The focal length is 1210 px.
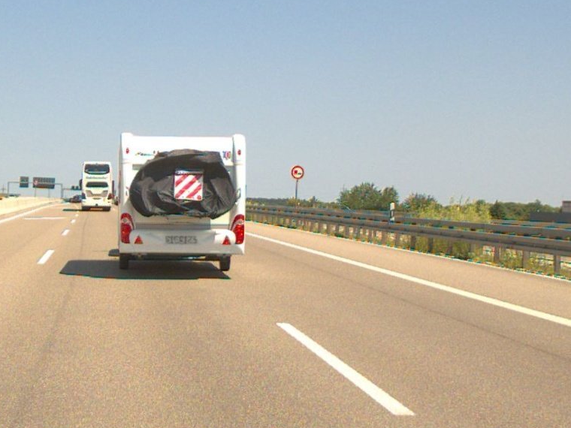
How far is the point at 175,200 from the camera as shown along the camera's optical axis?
65.9 ft

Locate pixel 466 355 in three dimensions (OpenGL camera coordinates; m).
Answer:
(1.74, -1.31, -12.12)

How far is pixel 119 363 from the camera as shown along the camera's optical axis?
10.9m

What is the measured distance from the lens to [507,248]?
30.0 metres

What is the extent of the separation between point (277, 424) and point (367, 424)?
25.0 inches

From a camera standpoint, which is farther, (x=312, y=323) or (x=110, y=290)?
(x=110, y=290)

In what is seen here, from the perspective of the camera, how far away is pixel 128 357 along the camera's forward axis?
11187 millimetres

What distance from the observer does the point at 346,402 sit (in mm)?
9145

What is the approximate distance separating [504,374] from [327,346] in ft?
6.95

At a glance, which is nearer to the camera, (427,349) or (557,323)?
(427,349)

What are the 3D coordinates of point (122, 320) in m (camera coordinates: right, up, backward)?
(-1.96, -1.22, -14.56)

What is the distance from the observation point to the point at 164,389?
948cm

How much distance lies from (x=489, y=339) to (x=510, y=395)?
3.79 m

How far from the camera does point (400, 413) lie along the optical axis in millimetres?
8739

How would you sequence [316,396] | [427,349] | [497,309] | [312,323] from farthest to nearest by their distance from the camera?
[497,309] → [312,323] → [427,349] → [316,396]

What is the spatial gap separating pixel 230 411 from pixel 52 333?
16.4 feet

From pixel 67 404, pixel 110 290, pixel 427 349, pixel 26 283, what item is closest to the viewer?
pixel 67 404

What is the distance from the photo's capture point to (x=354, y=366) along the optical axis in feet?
36.2

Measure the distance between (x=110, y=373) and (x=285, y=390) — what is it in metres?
1.58

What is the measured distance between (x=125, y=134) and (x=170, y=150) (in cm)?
92

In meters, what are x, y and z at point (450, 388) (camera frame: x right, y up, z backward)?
(1.31, -1.33, -9.98)

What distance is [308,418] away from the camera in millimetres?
8434

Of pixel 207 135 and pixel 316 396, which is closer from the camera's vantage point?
pixel 316 396
